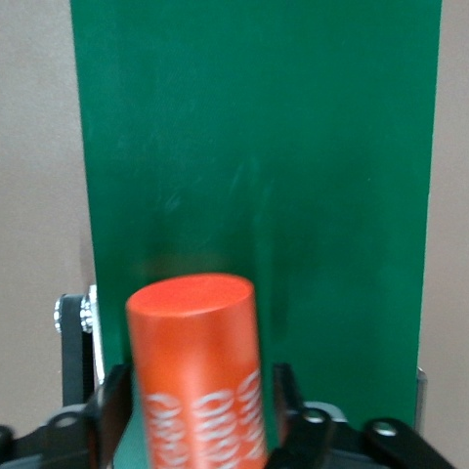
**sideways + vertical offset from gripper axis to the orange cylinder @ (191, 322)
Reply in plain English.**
0.001 metres to the left and 0.039 metres up, then it's aligned.

